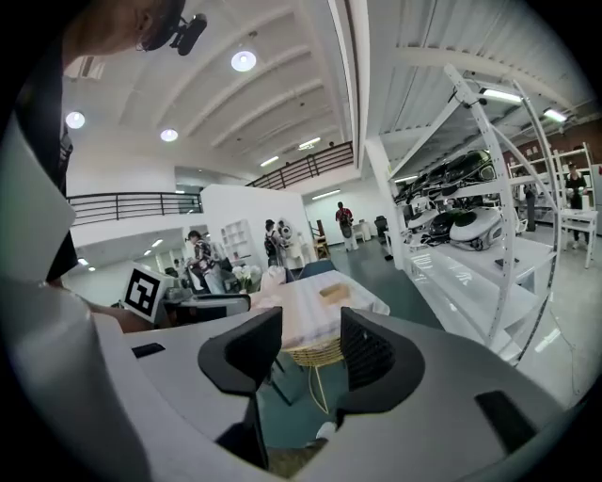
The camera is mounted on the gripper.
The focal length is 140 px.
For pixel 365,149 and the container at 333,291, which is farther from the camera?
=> Pixel 365,149
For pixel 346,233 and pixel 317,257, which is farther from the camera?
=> Pixel 346,233
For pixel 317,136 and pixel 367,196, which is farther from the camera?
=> Pixel 317,136
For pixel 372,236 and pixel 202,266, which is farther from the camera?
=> Pixel 372,236
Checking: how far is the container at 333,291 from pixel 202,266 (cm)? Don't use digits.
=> Two hundred forty-four centimetres
